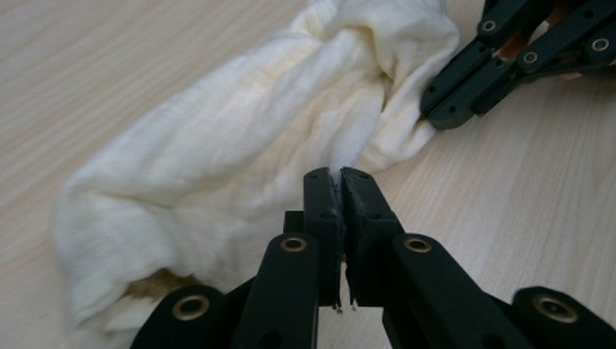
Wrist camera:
sensor-to-point at (220, 44) distance (cm):
19
the cloth located at (240, 146) observed depth (cm):
13
the point at (371, 76) z-depth (cm):
16
the point at (118, 326) depth (cm):
9
the point at (118, 42) distance from the cloth located at (240, 146) (cm):
12
